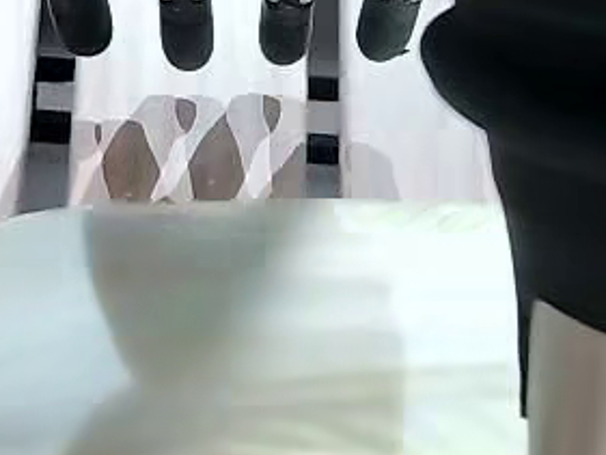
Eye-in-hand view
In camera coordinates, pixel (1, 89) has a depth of 19.2 centimeters.
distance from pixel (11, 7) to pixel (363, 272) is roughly 14.1 centimeters
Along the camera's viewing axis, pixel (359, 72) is 23.2 centimeters out.
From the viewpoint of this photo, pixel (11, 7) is 19.9 centimeters away.
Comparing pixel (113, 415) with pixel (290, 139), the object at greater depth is pixel (290, 139).
